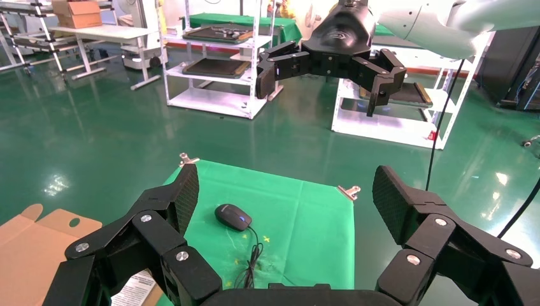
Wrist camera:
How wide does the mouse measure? 0.05 m.
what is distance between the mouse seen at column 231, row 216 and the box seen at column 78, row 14 3.58 m.
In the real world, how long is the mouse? 0.10 m.
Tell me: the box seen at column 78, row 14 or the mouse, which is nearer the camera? The mouse.
